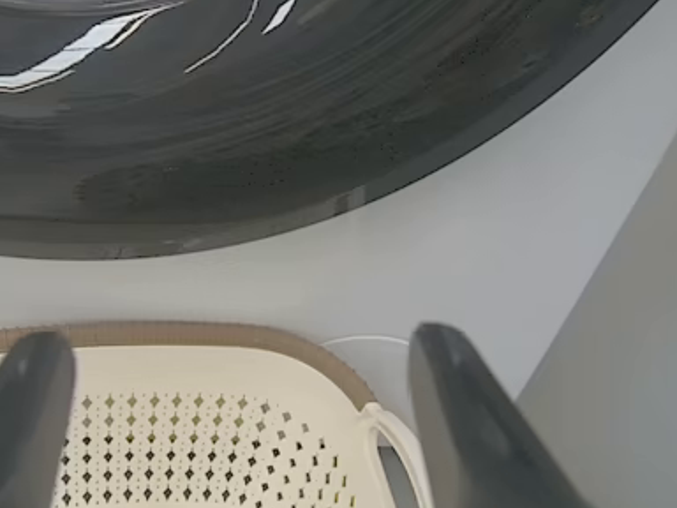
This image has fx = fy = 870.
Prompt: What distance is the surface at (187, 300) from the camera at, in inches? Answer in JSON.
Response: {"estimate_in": 17}

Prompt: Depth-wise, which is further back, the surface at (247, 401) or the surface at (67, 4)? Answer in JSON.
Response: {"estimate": "surface at (247, 401)"}

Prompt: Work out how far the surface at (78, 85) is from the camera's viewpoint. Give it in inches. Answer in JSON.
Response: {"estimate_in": 12}

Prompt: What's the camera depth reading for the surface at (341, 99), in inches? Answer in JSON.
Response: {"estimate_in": 12}

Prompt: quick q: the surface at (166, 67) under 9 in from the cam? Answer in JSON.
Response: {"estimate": false}

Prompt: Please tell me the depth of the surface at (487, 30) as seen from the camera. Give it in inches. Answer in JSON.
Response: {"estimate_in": 12}

